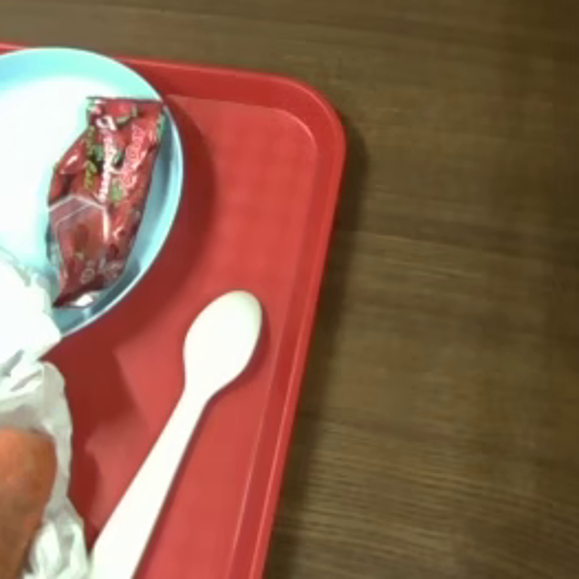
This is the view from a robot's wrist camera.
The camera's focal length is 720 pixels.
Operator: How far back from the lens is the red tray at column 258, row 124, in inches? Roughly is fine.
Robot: The camera is 16 in from the red tray at column 258, row 124.
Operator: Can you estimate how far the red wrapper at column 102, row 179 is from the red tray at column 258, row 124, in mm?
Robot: It comes to 92 mm.
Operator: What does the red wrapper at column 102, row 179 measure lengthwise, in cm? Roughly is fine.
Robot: I'd put the red wrapper at column 102, row 179 at 11 cm.
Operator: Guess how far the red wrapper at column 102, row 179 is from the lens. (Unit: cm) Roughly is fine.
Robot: Maybe 38 cm.
